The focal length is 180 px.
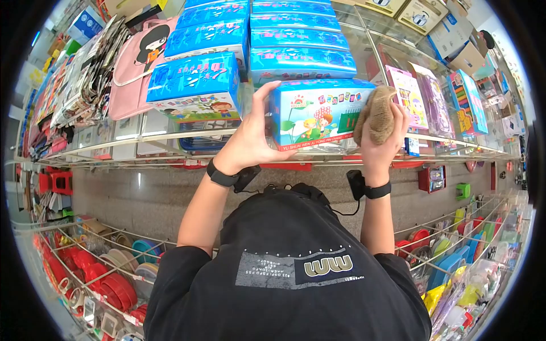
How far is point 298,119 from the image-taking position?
26.3 cm

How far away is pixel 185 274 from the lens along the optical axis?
9.35 inches

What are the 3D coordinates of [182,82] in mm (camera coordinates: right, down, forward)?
(-148, -136, 236)

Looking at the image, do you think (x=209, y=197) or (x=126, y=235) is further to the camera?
(x=126, y=235)

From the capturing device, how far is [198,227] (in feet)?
1.03

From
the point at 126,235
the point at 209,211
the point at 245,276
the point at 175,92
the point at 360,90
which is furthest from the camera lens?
the point at 126,235

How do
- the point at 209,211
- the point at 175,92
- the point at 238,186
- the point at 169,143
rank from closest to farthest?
the point at 175,92 → the point at 209,211 → the point at 238,186 → the point at 169,143

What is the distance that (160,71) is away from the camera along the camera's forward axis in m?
0.24

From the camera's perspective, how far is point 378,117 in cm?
24.6

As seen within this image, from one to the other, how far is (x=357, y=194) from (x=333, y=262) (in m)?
0.21

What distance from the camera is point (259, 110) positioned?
254 millimetres

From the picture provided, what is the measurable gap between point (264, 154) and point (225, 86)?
12.6 cm

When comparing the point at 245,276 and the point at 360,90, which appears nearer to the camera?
the point at 245,276

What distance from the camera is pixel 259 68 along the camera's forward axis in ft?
0.90

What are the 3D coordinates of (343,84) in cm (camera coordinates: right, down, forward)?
(12.1, -13.7, 25.9)

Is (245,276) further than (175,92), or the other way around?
(175,92)

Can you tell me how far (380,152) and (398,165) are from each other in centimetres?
163.2

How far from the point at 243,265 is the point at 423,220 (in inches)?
95.61

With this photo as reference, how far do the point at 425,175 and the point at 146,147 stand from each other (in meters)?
2.55

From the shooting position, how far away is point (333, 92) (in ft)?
0.82

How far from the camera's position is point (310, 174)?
154.7 centimetres

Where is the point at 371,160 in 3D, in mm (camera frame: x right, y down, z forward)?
(181, -8, 288)

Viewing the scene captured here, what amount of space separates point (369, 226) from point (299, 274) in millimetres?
219
